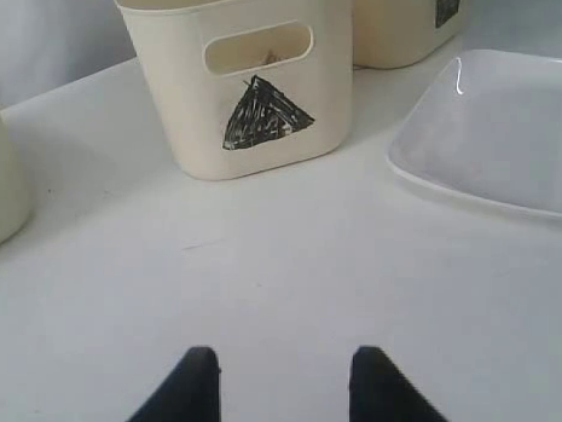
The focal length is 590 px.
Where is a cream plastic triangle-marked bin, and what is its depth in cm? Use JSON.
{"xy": [247, 58], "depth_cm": 66.3}
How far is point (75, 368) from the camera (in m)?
0.35
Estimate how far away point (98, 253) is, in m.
0.44
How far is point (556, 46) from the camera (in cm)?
61.2
